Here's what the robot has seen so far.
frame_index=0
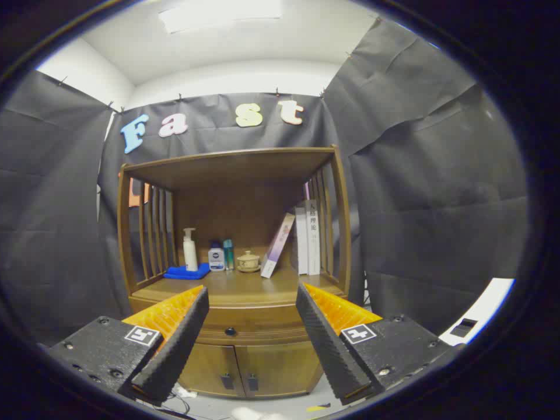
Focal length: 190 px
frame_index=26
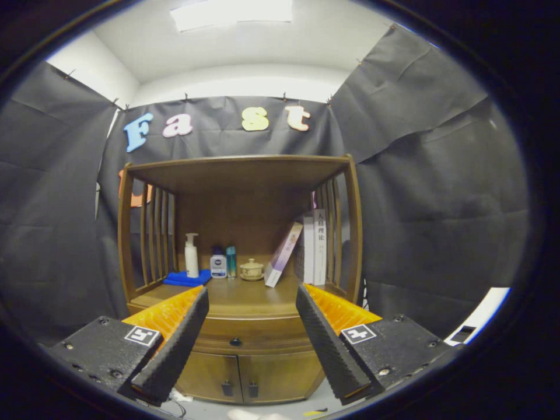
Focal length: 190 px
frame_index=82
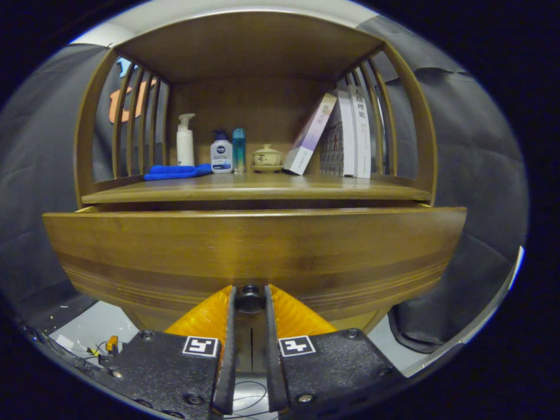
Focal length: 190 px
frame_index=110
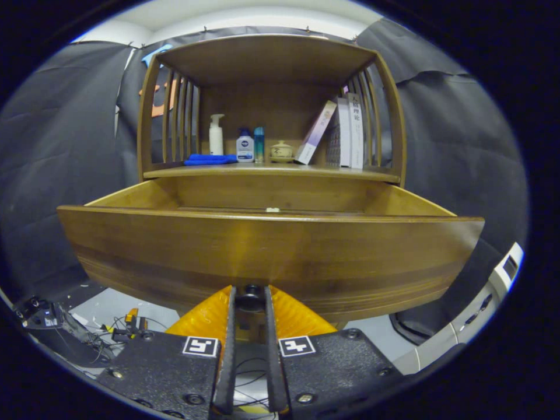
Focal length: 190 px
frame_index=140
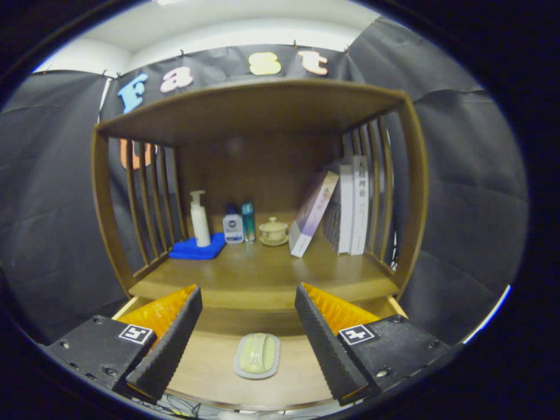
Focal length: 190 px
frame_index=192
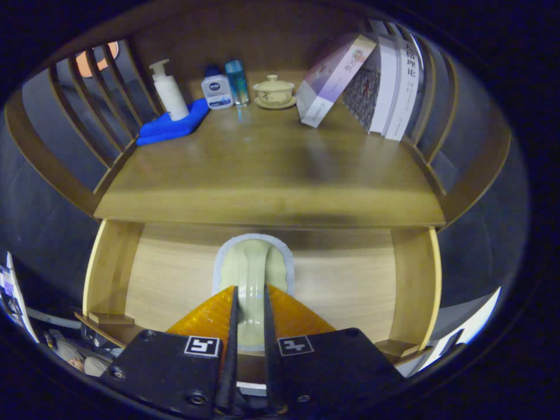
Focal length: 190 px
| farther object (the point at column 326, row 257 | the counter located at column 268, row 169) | The point at column 326, row 257. |
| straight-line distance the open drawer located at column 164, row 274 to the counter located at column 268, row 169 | 0.26 m. |
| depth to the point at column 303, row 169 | 0.23 m. |
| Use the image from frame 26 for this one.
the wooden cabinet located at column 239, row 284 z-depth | 0.56 m. |
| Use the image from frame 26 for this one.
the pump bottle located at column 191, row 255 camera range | 0.58 m. |
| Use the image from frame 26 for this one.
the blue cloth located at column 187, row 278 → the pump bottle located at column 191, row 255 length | 0.10 m. |
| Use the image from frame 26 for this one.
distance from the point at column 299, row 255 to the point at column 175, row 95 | 1.86 m. |
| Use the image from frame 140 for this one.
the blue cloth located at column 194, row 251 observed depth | 0.45 m. |
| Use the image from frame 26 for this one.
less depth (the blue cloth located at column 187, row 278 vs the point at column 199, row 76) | The blue cloth located at column 187, row 278. |
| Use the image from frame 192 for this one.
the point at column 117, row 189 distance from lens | 0.22 m. |
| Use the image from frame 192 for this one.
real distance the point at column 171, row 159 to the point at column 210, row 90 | 0.21 m. |
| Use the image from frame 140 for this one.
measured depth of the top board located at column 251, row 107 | 0.30 m. |
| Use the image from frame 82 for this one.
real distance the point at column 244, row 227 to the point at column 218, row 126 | 0.47 m. |
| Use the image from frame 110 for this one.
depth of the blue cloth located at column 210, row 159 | 0.51 m. |
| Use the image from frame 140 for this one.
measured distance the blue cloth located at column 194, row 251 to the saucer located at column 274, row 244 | 0.22 m. |
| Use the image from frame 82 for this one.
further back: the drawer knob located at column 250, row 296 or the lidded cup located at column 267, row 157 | The lidded cup. |
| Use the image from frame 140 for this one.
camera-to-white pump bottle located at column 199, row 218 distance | 0.50 m. |
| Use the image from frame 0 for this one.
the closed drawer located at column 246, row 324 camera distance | 0.34 m. |
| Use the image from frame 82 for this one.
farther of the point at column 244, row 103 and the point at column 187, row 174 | The point at column 244, row 103. |
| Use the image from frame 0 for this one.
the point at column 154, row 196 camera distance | 0.56 m. |
